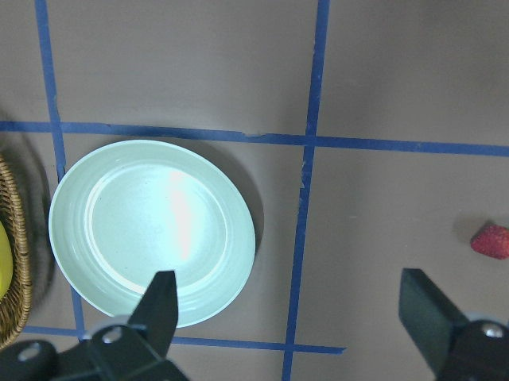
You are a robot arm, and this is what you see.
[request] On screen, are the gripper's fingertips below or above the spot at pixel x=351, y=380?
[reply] above
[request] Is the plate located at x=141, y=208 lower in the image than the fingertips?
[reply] no
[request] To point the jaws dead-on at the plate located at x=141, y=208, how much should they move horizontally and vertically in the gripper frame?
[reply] left: 13.2 centimeters / down: 2.2 centimeters
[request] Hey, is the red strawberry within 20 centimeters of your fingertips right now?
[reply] no
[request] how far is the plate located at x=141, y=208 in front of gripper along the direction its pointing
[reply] approx. 20.2 centimeters
